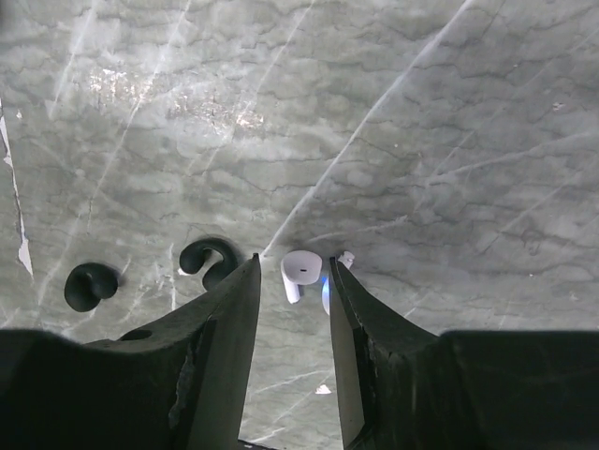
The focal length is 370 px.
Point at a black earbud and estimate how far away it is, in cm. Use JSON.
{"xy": [92, 281], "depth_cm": 18.3}
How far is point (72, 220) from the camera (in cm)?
17.7
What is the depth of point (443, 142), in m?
0.14
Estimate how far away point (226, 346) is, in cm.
9.3
